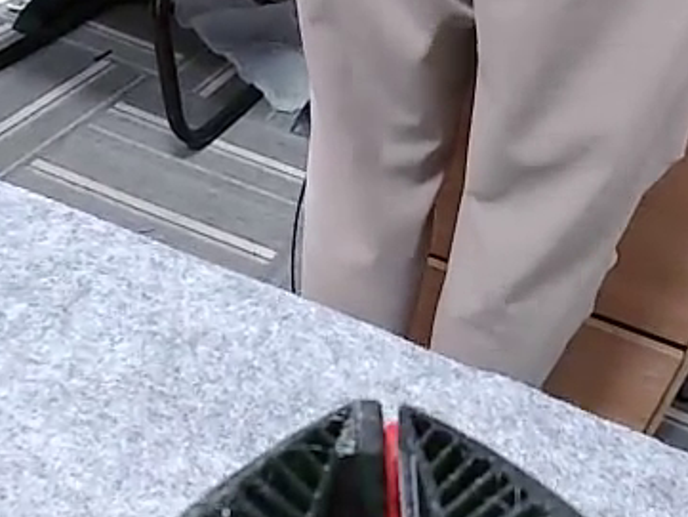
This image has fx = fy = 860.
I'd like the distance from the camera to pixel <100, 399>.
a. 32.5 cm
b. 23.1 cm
a

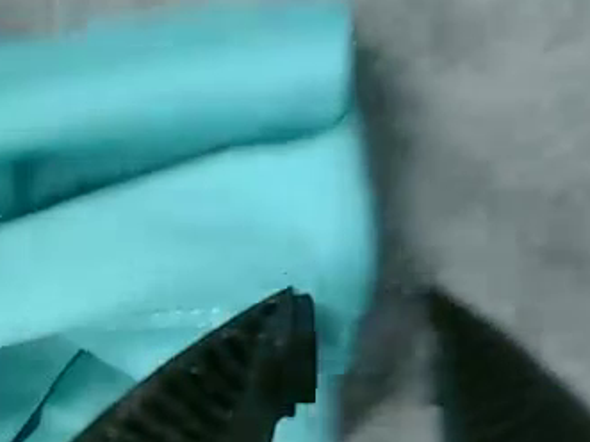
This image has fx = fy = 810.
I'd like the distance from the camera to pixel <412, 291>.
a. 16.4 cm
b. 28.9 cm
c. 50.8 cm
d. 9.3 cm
a

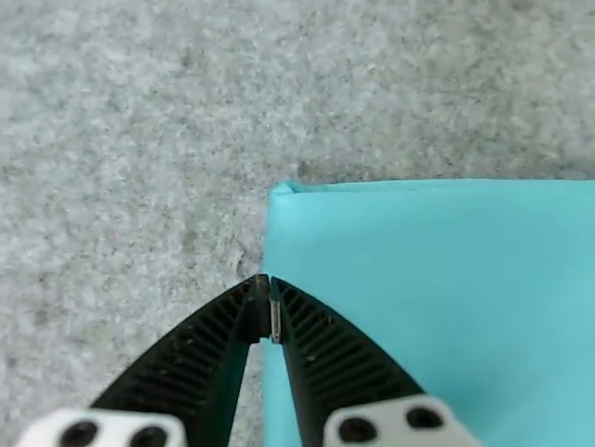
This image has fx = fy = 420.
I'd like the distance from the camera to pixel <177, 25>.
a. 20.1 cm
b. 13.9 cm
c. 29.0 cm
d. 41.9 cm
b

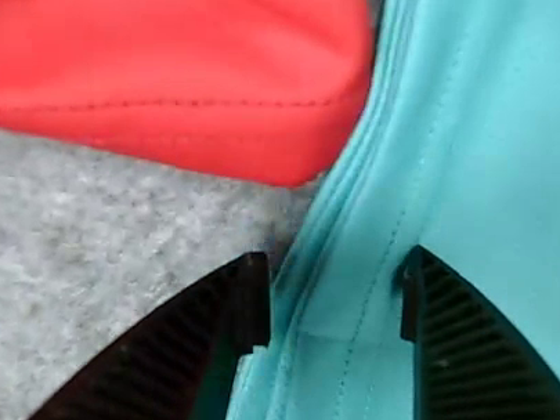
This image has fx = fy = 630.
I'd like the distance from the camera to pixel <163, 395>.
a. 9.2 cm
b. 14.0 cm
a

